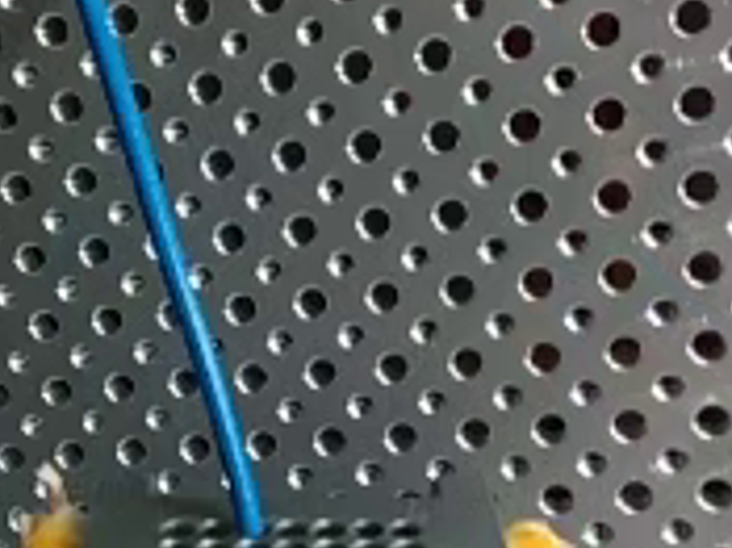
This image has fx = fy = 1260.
Does point (554, 60) lie beyond 0.2 m of the camera? Yes or no? Answer: Yes
Work out how far point (294, 403) is from the camera's viewpoint. Report lengths in metres. Leave out the unit. Answer: 0.353
Find the distance between point (650, 102) and the camera. Report lengths in metres. Leave out the unit. Answer: 0.315
From point (253, 282), how far is point (650, 102)? Report lengths in metres. Leave out the unit. Answer: 0.112
